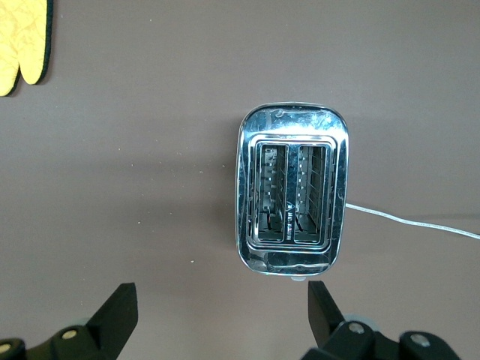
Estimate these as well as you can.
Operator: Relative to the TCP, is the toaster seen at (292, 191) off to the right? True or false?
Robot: True.
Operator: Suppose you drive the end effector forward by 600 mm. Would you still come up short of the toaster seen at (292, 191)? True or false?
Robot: False.
